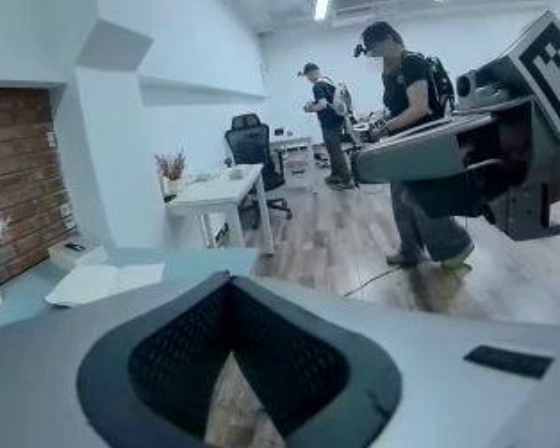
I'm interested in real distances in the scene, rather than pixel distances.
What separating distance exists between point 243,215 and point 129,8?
2.504m

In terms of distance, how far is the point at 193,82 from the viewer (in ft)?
5.857

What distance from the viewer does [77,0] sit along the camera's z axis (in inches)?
22.45

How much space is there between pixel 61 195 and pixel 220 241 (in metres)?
1.769

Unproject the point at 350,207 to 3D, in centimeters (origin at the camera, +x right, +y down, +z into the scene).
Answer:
(76.9, -15.7, 299.2)

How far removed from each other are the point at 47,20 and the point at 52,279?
3.080ft

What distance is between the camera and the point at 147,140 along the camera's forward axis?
3.888 feet

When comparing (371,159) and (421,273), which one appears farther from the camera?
(421,273)

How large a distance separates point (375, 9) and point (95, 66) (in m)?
5.372

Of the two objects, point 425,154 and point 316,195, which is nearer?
point 425,154

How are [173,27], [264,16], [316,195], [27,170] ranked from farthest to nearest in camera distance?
[264,16] → [316,195] → [173,27] → [27,170]

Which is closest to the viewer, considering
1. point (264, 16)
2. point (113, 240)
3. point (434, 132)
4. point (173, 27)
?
point (434, 132)

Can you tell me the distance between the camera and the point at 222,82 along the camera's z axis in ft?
7.969

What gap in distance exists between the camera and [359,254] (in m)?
2.155

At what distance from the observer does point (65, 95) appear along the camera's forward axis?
29.45 inches

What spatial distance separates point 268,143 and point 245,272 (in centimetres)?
249.3

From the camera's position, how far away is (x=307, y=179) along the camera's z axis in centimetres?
399.1

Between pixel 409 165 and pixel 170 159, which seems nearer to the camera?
pixel 409 165

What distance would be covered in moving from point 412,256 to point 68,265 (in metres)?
1.952

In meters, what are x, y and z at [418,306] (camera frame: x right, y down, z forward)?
(0.783, 0.494, 1.550)

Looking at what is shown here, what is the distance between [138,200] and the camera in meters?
1.139

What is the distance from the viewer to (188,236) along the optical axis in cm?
182.8

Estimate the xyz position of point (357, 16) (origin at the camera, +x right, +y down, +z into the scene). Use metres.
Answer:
(1.659, -3.780, 4.093)
